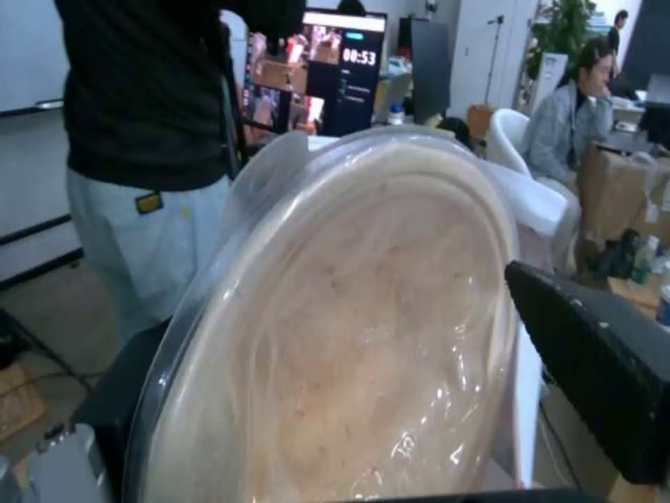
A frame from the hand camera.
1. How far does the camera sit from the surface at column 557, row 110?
1.8 meters
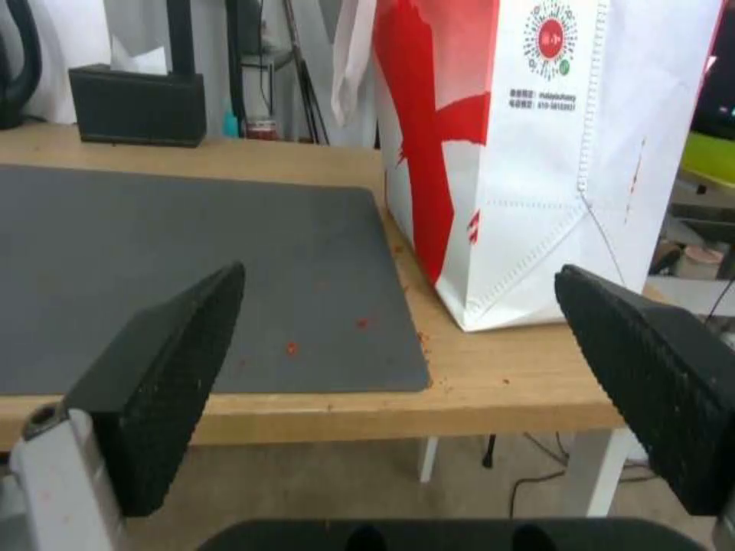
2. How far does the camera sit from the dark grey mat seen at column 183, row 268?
0.4 meters
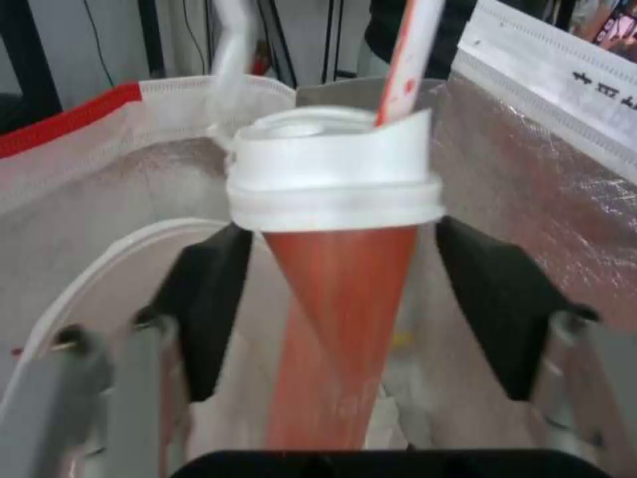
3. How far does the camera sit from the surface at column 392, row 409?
0.4 meters
